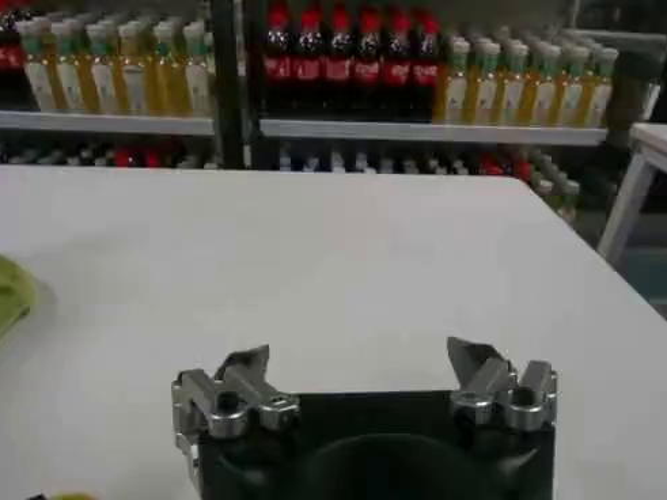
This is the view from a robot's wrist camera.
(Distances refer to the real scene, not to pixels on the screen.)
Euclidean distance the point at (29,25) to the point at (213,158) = 49.6 cm.
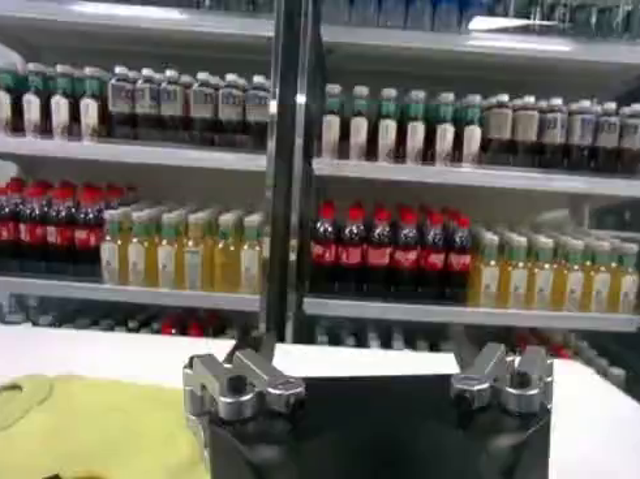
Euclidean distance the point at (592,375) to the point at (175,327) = 100.3 cm.
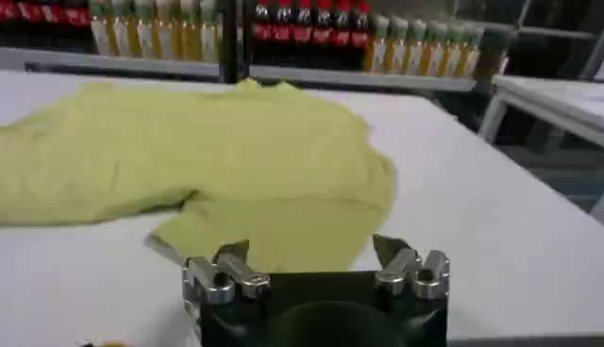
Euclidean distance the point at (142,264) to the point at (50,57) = 115.6 cm.
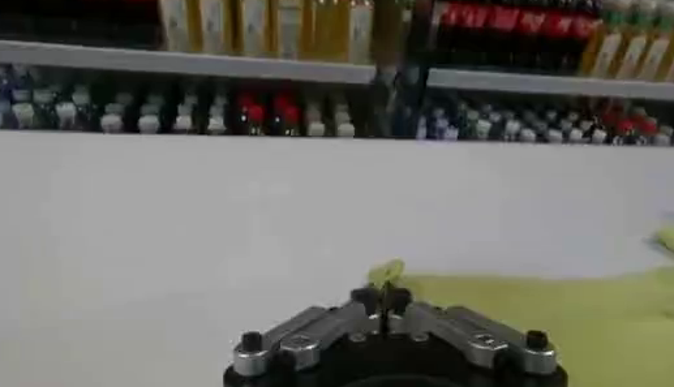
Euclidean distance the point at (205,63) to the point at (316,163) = 56.8 cm.
